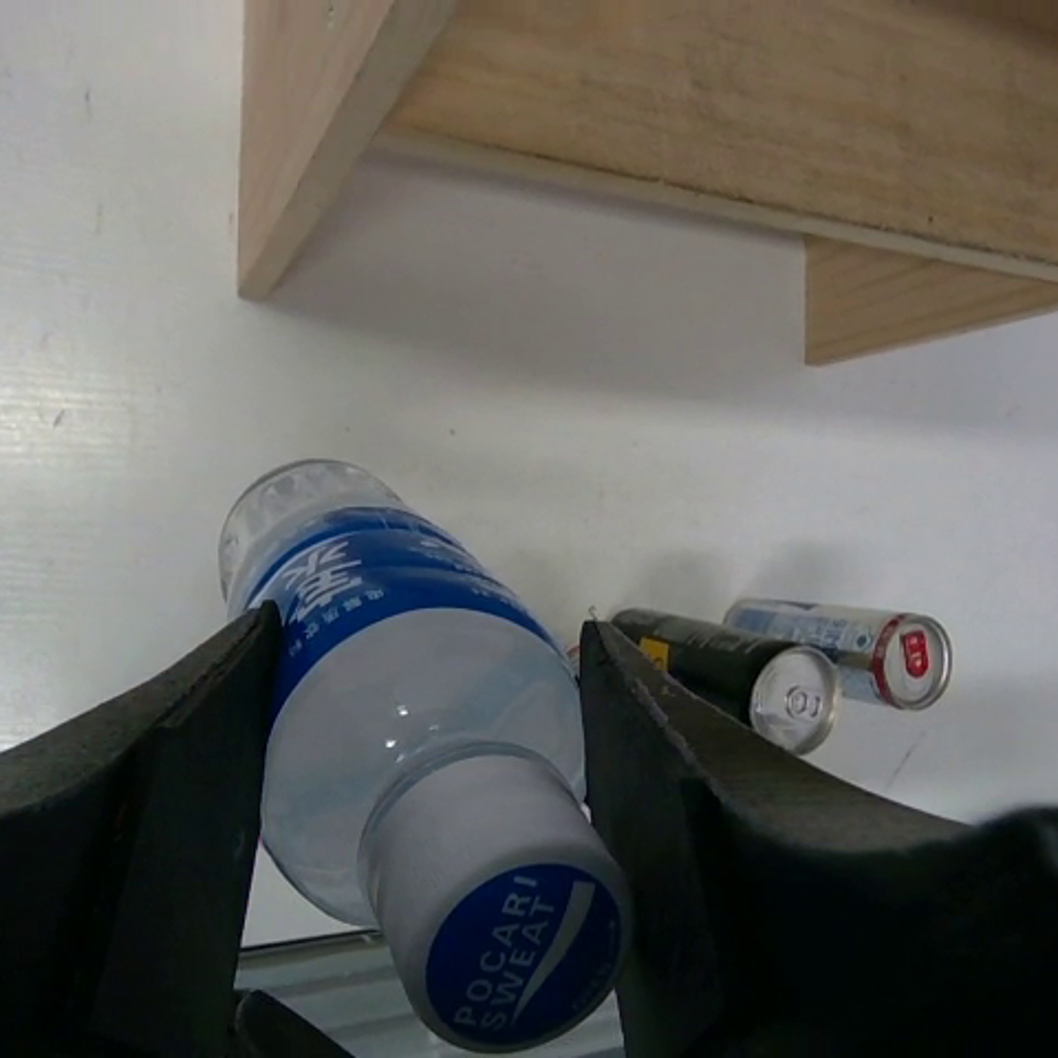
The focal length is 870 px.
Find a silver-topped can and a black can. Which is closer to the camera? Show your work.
Silver-topped can: pixel (893, 655), depth ~ 45.3 cm
Black can: pixel (774, 684), depth ~ 40.6 cm
Depths: 40.6 < 45.3
Answer: black can
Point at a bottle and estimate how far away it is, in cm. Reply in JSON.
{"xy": [422, 781], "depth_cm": 11.8}
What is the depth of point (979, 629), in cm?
66.9
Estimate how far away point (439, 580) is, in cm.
15.5
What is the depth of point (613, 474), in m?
0.541
